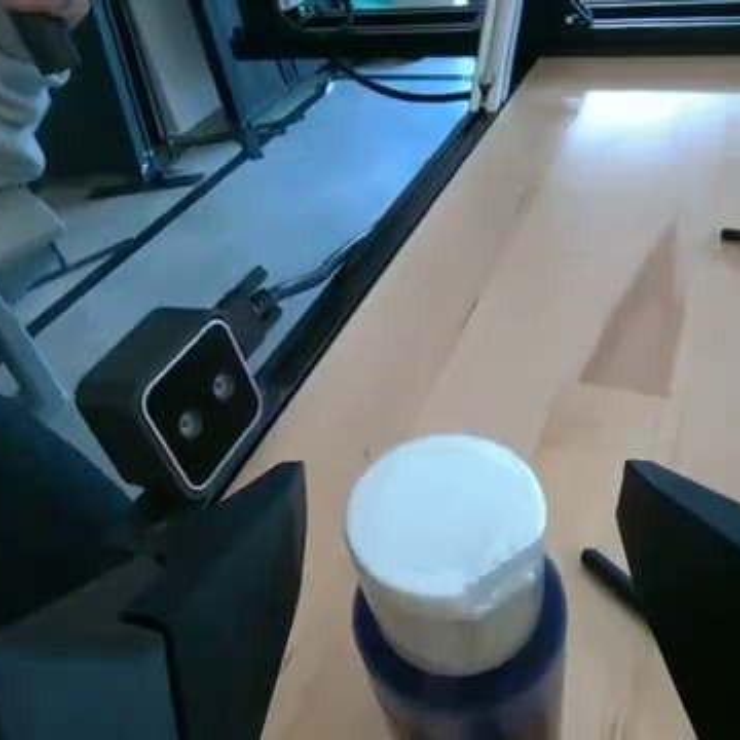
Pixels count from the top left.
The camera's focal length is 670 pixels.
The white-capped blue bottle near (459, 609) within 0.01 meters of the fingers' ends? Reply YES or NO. NO
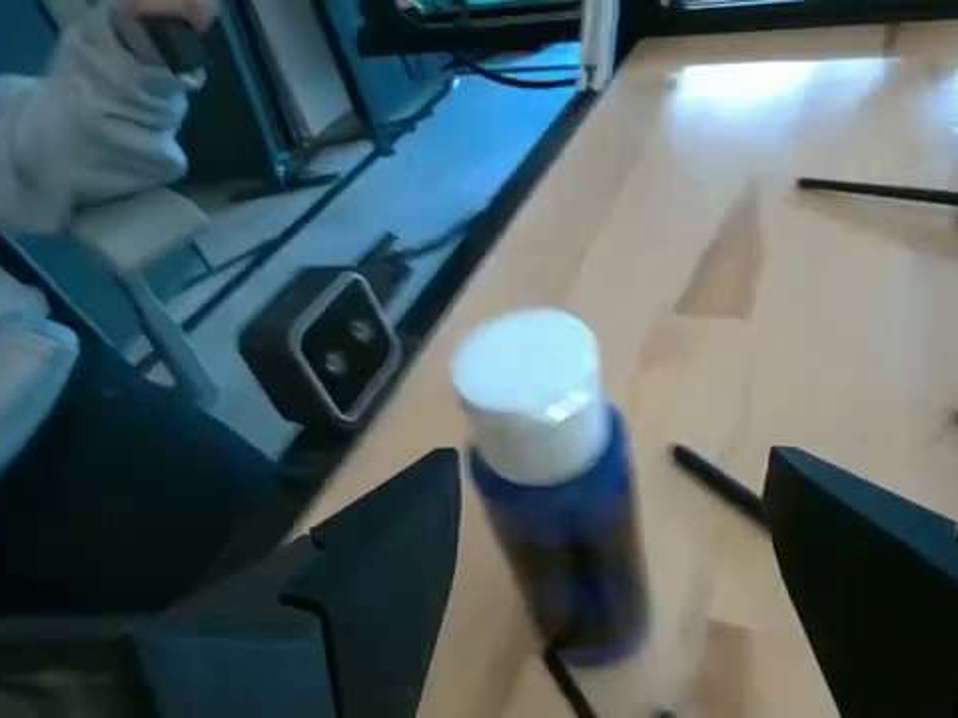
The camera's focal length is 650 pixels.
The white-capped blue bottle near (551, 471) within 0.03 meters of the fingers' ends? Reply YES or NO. YES
